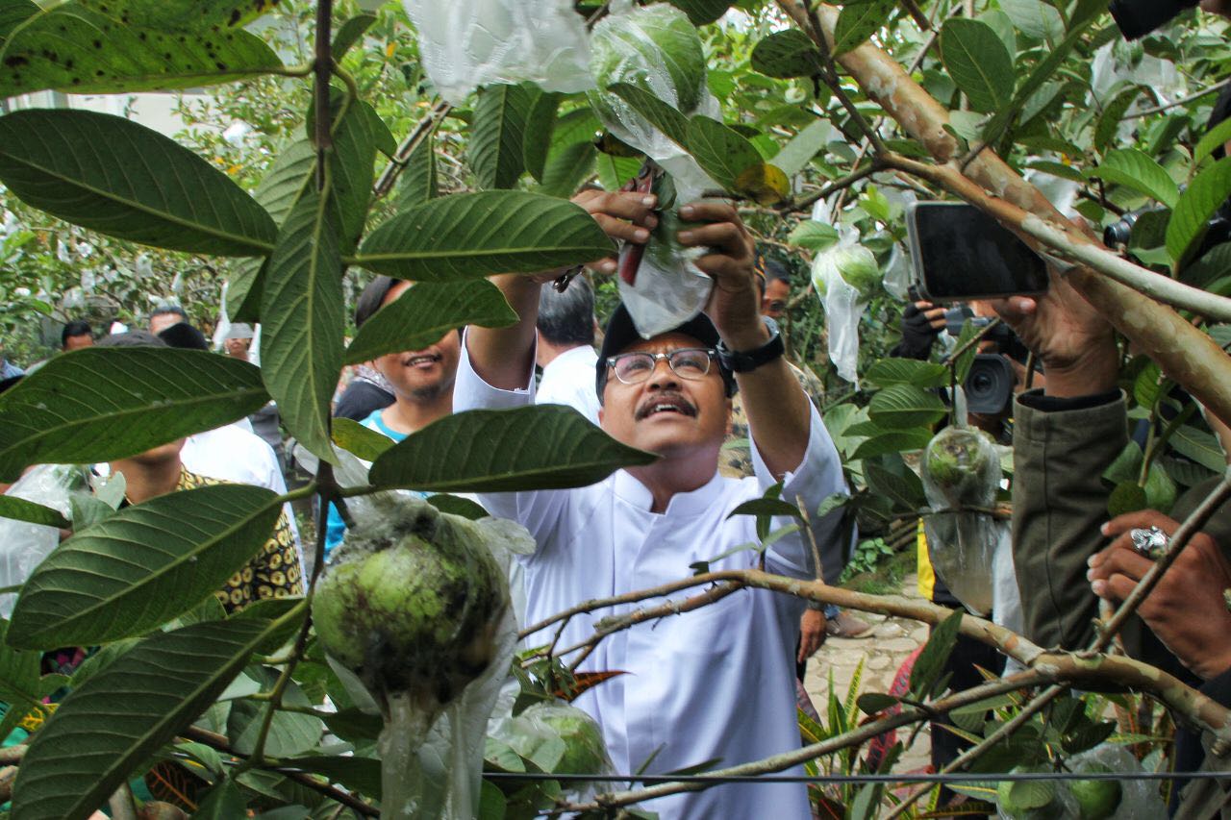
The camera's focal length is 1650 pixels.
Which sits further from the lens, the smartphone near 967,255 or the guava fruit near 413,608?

The smartphone

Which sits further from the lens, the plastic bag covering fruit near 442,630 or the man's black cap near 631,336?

The man's black cap

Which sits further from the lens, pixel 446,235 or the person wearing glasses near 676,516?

The person wearing glasses near 676,516

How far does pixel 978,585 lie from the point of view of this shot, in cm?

176.9 cm

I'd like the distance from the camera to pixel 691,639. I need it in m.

2.078 m

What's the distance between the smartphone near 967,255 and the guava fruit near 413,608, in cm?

68.1 cm

